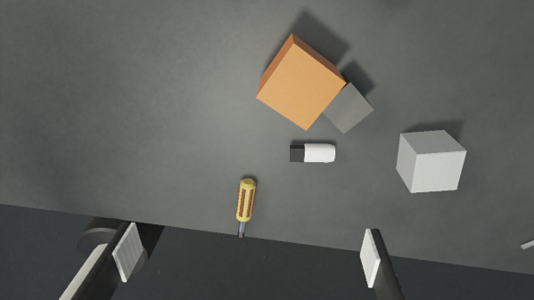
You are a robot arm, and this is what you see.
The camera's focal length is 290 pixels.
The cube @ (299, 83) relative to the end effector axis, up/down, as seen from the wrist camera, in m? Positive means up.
0.019

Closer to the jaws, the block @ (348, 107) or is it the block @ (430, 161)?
block @ (348, 107)

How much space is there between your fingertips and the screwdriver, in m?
0.222

